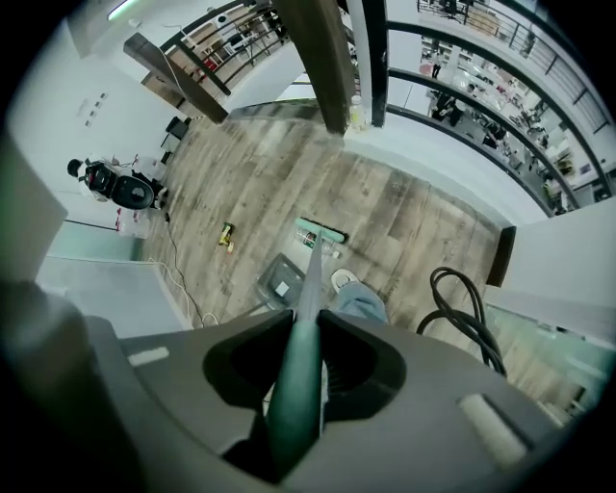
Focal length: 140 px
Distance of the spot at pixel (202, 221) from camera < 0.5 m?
no
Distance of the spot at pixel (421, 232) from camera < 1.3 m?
yes
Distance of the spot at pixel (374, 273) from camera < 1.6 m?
yes
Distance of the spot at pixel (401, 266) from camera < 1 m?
yes
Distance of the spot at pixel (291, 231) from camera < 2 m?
yes
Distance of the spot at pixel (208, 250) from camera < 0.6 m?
no
